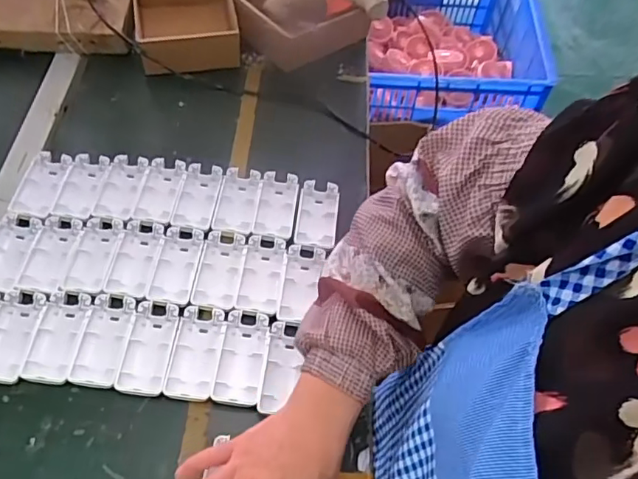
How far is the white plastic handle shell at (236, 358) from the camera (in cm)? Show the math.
Edge pixels: (253, 312), (233, 405)
Actual span ≈ 9.4 cm
Span in the image = √((253 - 233)² + (405 - 312)²) = 95 px
Focal length ≈ 530 px
Distance from the camera = focal length × actual span / span in the image = 530 × 9.4 / 95 = 52.4 cm
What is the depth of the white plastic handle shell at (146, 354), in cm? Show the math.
Edge pixels: (164, 302), (136, 394)
Actual span ≈ 9.5 cm
Span in the image = √((164 - 136)² + (394 - 302)²) = 96 px
Distance from the camera = focal length × actual span / span in the image = 530 × 9.5 / 96 = 52.4 cm
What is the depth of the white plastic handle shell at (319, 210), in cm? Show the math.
Edge pixels: (328, 182), (319, 247)
Actual span ≈ 7.7 cm
Span in the image = √((328 - 319)² + (247 - 182)²) = 66 px
Distance from the camera = focal length × actual span / span in the image = 530 × 7.7 / 66 = 61.8 cm
